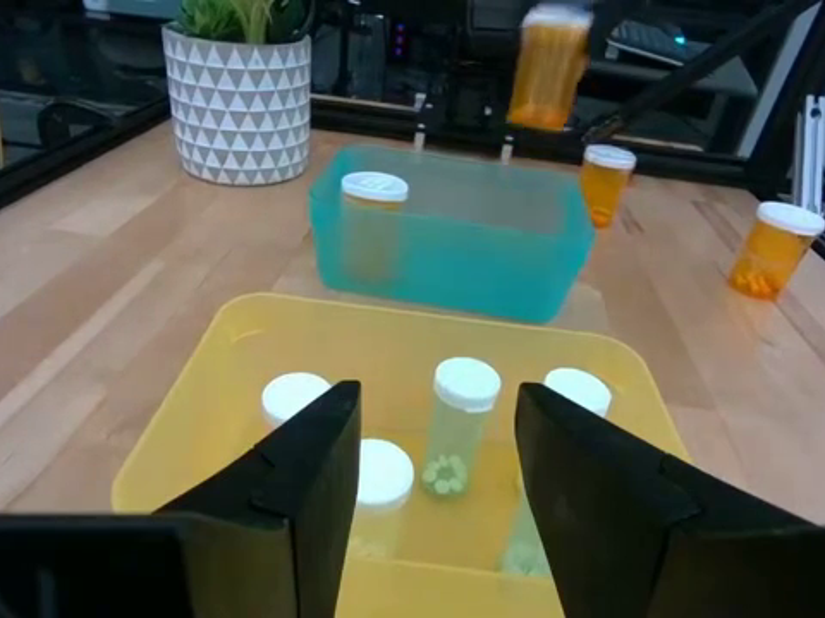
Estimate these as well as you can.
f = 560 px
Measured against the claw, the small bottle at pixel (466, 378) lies right.
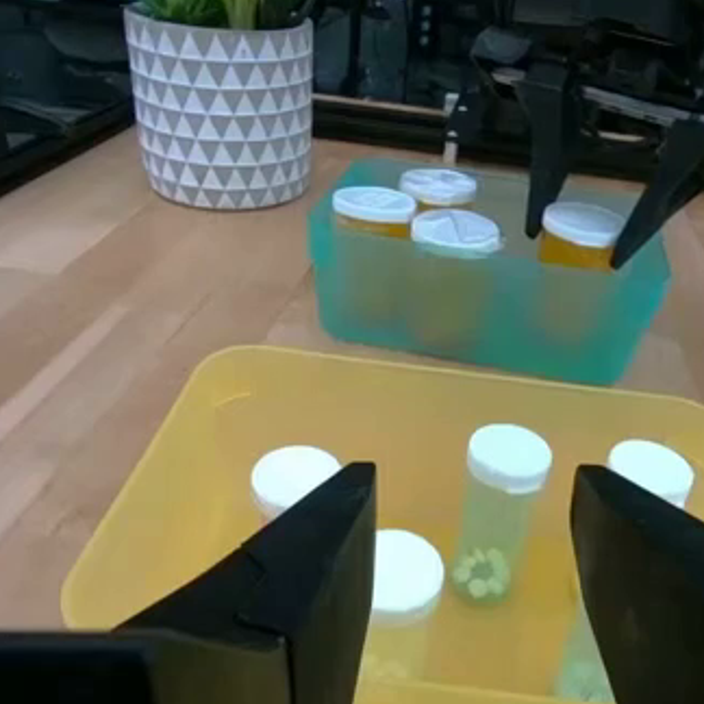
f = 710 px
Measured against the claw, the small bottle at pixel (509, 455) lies right.
